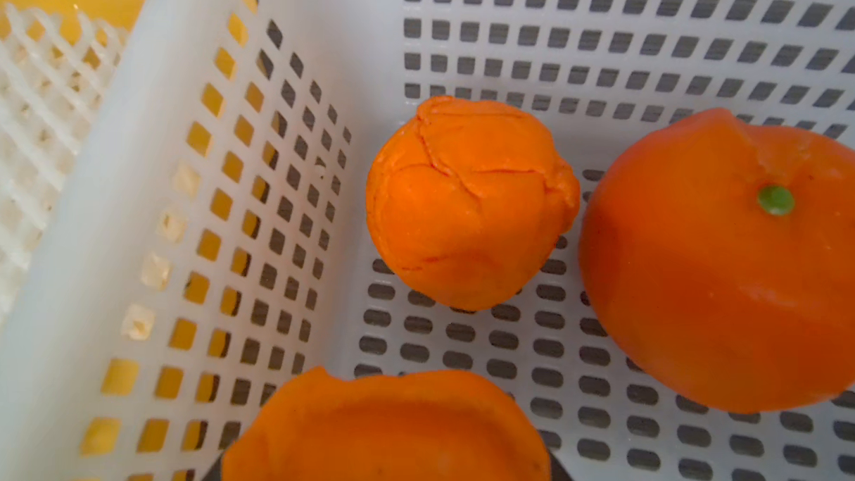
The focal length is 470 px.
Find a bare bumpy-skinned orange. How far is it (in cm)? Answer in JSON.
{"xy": [473, 186], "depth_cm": 13.1}
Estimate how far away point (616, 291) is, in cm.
13.6
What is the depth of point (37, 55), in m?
0.131
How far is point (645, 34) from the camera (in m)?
0.159
